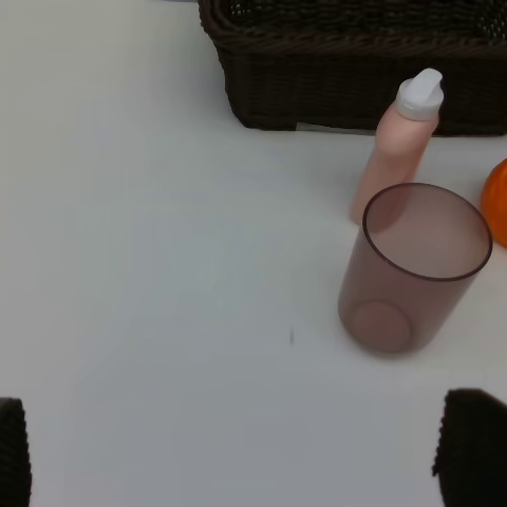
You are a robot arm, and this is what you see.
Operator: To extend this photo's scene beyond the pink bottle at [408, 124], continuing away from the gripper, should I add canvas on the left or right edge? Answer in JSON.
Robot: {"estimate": "right"}
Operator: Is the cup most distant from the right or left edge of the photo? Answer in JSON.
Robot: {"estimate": "left"}
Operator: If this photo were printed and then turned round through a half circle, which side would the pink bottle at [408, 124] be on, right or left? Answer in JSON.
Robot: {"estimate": "left"}
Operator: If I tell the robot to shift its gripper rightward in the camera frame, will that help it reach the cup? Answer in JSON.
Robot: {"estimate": "yes"}
